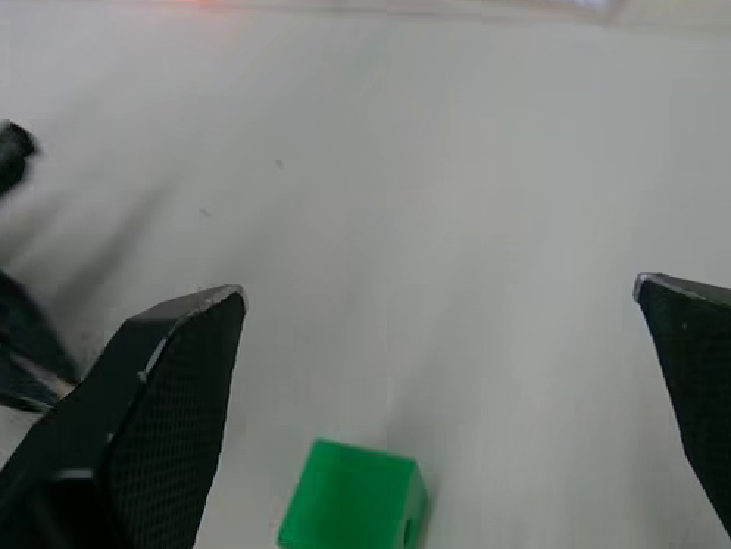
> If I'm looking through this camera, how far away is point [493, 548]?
15.8 cm.
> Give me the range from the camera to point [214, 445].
Close to 8.6 cm.
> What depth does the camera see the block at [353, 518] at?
I'd say 14.4 cm.
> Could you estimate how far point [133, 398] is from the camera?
It's about 6.3 cm away.
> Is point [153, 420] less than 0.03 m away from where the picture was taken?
no
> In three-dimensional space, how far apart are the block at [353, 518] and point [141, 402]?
They're about 9.6 cm apart.
